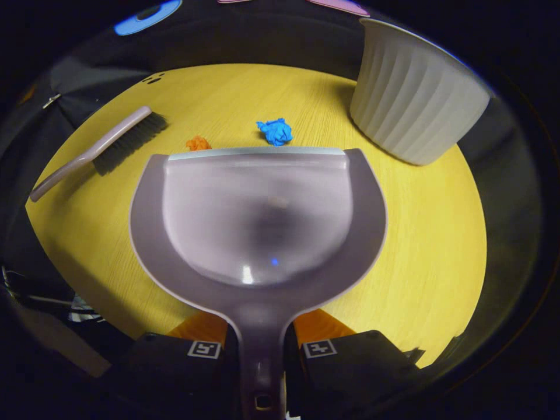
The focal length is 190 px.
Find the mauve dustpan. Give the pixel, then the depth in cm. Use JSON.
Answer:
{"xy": [258, 216], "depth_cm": 16.0}

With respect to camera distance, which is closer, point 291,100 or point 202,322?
point 202,322

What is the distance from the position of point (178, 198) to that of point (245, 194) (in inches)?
2.53

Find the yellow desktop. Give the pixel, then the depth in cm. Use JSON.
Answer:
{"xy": [410, 245], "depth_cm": 18.7}

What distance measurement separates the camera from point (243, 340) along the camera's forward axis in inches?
3.10

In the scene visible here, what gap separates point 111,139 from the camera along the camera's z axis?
16.5 cm

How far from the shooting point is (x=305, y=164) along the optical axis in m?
0.171

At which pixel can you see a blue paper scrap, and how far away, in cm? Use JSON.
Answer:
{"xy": [275, 132], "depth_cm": 21.6}

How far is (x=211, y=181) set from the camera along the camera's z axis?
0.533 ft

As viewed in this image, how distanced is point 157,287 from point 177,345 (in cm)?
12.7

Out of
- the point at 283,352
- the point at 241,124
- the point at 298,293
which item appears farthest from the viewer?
the point at 241,124

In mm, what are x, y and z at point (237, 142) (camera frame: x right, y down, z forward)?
(-55, -104, 231)

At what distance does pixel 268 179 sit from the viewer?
167 millimetres

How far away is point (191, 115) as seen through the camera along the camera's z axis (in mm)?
260

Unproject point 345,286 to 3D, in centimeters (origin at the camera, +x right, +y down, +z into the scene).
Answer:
(4.4, 5.6, 10.7)

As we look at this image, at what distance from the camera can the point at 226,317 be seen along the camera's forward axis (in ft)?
0.303

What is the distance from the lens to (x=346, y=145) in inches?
9.53

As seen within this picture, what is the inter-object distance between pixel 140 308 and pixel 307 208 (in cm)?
21.6

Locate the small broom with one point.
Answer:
(101, 150)

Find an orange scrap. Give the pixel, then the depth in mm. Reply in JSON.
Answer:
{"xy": [199, 143], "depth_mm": 209}

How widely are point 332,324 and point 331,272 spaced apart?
51 mm

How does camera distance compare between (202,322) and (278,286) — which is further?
(278,286)

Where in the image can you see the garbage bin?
(416, 99)
